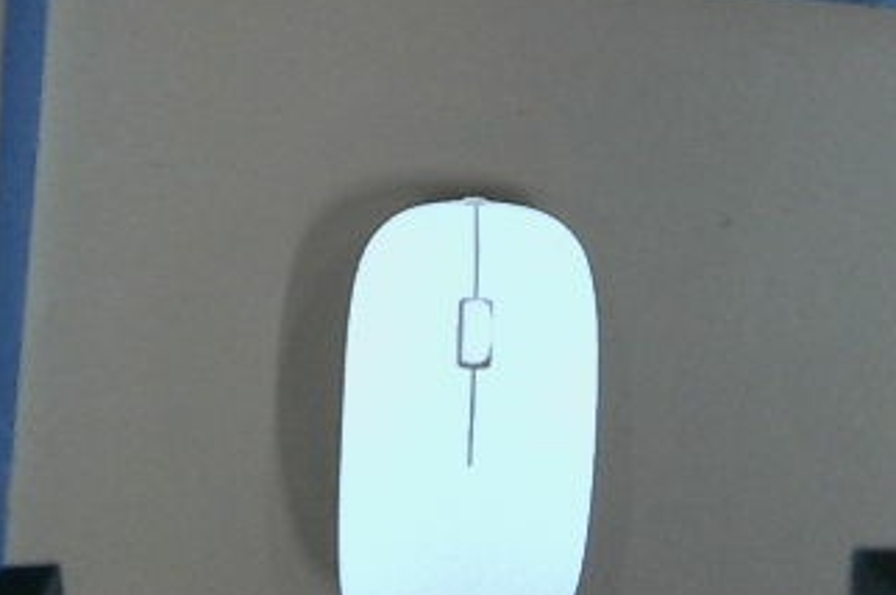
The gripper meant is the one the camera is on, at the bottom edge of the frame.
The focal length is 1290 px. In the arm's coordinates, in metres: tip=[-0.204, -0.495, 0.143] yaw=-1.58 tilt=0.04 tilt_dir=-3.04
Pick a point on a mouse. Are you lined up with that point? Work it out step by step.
Mouse: pixel (474, 348)
Spot straight below the gripper: (404, 285)
Offset right in the picture ≈ 0.015 m
Offset up in the picture ≈ -0.015 m
Picture right, in the arm's axes = (cos(yaw), sin(yaw)) = (cos(-1.58), sin(-1.58)) = (-0.009, -1.000)
Picture up, in the arm's axes = (-sin(yaw), cos(yaw)) = (1.000, -0.009)
Move = offset right × picture right + offset up × picture up = 0.015 × (-0.009, -1.000) + (-0.015) × (1.000, -0.009) = (-0.015, -0.015) m
New position = tip + move = (-0.204, -0.495) + (-0.015, -0.015) = (-0.219, -0.510) m
Distance to move = √((-0.015)² + (-0.015)²) = 0.021 m
Lined up (within 0.02 m)? 0.021 ≥ 0.02, so no
